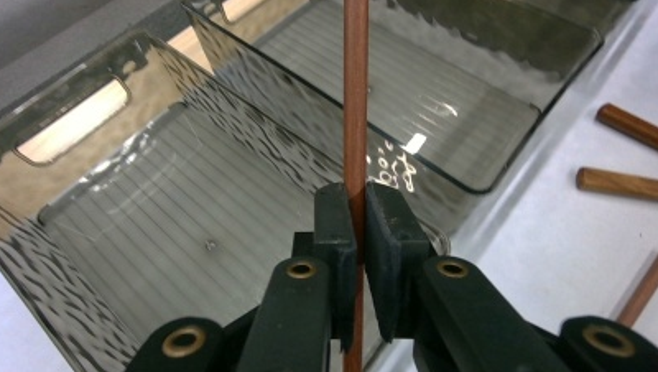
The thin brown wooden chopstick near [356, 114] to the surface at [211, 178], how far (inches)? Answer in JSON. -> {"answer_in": 8.5}
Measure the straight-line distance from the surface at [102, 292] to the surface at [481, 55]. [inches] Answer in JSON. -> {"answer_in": 13.5}
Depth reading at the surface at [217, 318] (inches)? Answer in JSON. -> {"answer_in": 9.1}
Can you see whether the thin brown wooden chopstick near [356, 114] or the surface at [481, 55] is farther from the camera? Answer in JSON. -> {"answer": "surface at [481, 55]"}
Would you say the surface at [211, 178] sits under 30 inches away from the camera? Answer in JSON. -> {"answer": true}
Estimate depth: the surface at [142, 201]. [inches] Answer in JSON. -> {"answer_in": 10.8}
